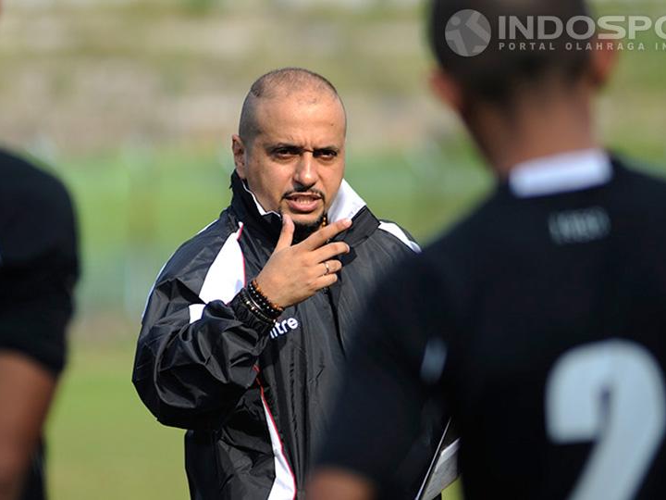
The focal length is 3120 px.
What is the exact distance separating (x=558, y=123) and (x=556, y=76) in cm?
8

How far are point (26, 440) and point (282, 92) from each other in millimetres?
4659

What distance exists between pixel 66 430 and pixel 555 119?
25625 mm

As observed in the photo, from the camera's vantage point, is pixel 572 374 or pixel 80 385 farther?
pixel 80 385

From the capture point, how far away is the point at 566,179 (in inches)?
213

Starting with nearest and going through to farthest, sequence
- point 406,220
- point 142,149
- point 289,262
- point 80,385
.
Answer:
point 289,262
point 80,385
point 406,220
point 142,149

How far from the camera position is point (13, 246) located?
19.2 ft

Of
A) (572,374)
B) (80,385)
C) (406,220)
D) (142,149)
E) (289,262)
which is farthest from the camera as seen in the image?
(142,149)

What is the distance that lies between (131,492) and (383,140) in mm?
52407

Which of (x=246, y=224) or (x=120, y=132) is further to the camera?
(x=120, y=132)

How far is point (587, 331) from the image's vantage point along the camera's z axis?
5285 millimetres

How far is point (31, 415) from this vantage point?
582cm

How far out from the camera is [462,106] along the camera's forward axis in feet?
18.2

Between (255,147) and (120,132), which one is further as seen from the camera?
(120,132)

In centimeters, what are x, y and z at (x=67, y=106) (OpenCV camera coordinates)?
(-677, -365, 7976)

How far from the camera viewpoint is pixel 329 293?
9.98 meters

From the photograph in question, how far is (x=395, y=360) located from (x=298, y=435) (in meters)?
4.13

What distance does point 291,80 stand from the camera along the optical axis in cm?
1044

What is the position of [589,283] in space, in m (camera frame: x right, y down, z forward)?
(0.44, 0.06, 5.32)

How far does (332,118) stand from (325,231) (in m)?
0.95

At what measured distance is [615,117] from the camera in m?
73.1

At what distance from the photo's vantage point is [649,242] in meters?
5.36

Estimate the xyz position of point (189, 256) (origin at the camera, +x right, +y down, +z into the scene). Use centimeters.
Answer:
(-46, 2, 997)
